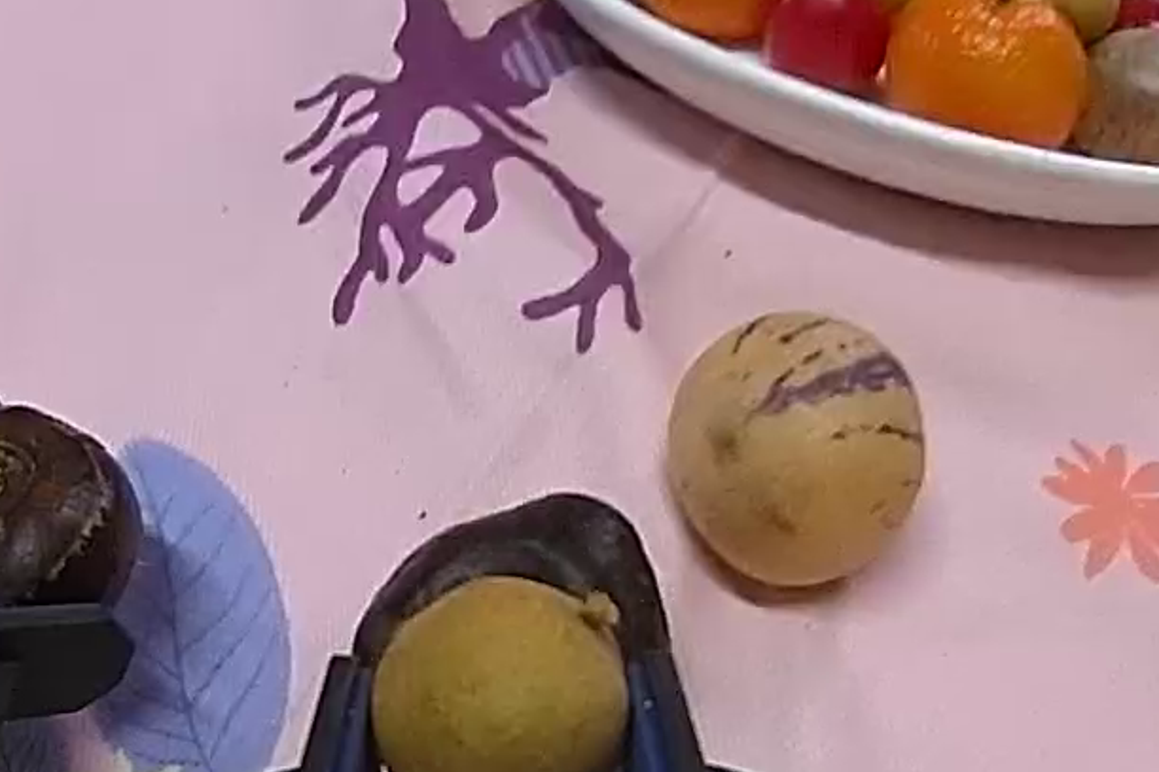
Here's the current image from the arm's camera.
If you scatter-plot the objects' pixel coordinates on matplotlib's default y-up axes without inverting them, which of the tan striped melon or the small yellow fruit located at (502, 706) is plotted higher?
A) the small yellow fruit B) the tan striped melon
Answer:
A
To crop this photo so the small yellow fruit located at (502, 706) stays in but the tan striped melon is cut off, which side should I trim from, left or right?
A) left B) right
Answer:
B
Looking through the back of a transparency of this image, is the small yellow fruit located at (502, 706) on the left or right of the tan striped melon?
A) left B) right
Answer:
B
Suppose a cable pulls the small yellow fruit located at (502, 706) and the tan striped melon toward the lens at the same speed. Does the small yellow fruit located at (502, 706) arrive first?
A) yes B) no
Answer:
A
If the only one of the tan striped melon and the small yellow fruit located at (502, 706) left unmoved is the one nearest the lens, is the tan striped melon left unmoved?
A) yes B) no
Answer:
B
